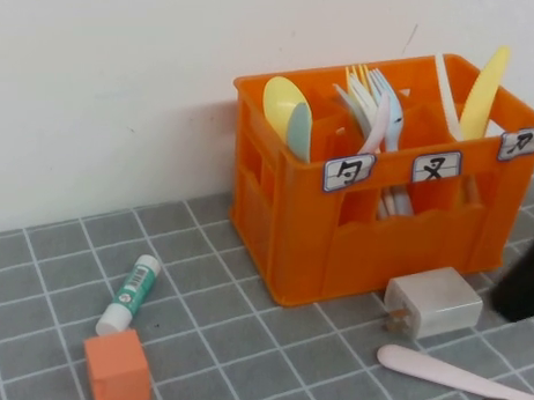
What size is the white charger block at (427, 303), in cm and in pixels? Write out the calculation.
True size ~ 6.3 cm
Endpoints: (391, 311), (475, 293)
Apparent size = sqrt((475 - 391)**2 + (311 - 293)**2) = 86 px
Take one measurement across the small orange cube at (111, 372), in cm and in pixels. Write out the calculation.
True size ~ 3.9 cm
Endpoints: (89, 377), (147, 365)
Apparent size = sqrt((147 - 89)**2 + (377 - 365)**2) = 59 px
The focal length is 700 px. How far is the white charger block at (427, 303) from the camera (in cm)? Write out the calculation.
Depth = focal length * true size / apparent size = 700 * 6.3 / 86 = 51.3 cm
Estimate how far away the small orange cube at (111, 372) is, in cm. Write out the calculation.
Depth = focal length * true size / apparent size = 700 * 3.9 / 59 = 46.3 cm
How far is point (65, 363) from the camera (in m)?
0.506
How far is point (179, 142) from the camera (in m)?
0.638
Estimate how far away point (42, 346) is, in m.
0.519
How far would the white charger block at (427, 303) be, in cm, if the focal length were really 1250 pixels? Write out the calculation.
Depth = focal length * true size / apparent size = 1250 * 6.3 / 86 = 91.6 cm
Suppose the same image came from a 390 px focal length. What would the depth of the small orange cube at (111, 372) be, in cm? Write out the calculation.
Depth = focal length * true size / apparent size = 390 * 3.9 / 59 = 25.8 cm
